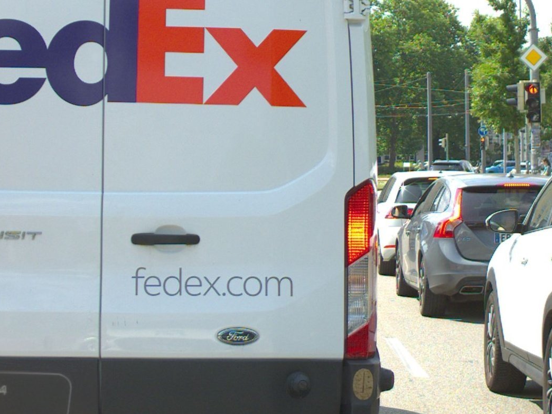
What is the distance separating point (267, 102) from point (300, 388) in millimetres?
989

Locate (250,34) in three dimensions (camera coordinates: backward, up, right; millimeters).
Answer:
(-6293, 596, -89)

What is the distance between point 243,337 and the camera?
20.4 feet

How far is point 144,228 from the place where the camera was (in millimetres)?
6201

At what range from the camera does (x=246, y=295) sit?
620 cm

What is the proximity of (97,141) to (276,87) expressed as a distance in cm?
65

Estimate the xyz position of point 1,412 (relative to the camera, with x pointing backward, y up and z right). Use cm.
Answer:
(-628, -71, -96)

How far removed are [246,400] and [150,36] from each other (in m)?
1.29

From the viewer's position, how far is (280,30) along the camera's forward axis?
632cm

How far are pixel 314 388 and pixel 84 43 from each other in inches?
56.1

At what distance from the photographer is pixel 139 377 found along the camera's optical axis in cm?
614

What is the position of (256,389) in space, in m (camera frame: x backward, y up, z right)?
(-6.18, -0.62, -0.07)

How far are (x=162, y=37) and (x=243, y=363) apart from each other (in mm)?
1160

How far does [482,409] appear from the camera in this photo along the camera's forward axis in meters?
11.7

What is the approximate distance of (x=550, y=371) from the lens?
35.0 ft

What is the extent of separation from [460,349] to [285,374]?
30.4ft

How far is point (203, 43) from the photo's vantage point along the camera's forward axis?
6296 millimetres

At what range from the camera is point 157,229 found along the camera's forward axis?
244 inches
